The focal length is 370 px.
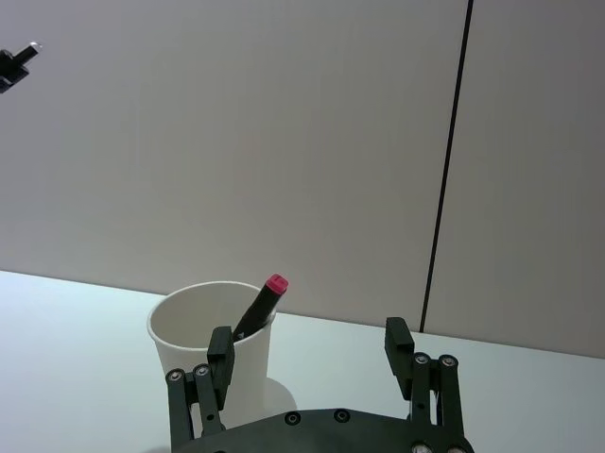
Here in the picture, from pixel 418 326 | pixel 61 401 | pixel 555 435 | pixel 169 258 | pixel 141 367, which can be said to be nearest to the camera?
pixel 555 435

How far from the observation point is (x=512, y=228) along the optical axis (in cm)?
36.7

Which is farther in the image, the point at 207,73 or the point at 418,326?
the point at 418,326

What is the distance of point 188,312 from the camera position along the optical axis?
29.3 cm

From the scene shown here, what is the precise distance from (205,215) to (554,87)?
0.373m

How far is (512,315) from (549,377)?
0.065 meters

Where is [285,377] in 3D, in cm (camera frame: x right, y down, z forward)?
(-1.4, 15.0, 36.7)

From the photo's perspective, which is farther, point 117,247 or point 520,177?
point 117,247

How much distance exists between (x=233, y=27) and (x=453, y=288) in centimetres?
35.3

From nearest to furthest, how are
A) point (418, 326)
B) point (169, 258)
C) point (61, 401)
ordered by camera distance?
1. point (61, 401)
2. point (418, 326)
3. point (169, 258)

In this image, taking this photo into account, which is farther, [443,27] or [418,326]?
[418,326]

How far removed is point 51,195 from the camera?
492mm

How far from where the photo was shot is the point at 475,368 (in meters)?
0.379

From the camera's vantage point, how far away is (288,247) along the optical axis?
0.436 m

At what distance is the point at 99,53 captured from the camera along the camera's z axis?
406mm

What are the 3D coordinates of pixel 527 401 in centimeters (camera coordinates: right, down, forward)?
(21.0, 16.2, 34.0)

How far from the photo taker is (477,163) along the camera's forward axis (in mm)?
354

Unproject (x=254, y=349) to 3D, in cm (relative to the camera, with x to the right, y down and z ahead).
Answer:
(-3.0, 8.1, 24.5)

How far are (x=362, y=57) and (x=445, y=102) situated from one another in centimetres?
8.8

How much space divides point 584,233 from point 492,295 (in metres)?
0.105

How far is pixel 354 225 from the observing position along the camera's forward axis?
0.407 metres

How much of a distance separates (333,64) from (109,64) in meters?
0.250

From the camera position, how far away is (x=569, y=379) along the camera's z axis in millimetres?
365
